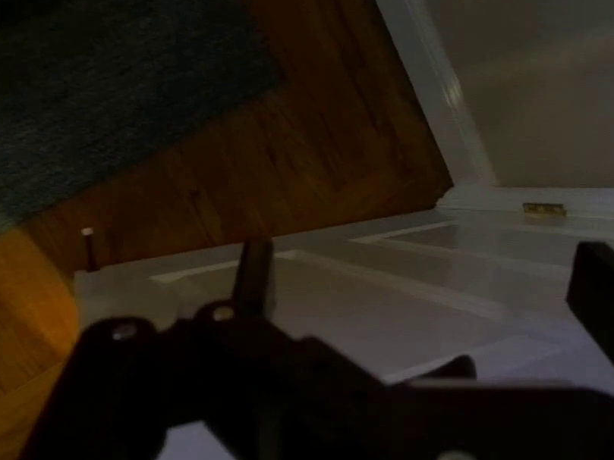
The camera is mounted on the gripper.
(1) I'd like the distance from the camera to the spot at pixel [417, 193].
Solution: Around 1335 mm
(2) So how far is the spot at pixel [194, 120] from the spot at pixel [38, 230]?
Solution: Around 351 mm
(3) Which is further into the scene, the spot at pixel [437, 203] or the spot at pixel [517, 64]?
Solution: The spot at pixel [437, 203]
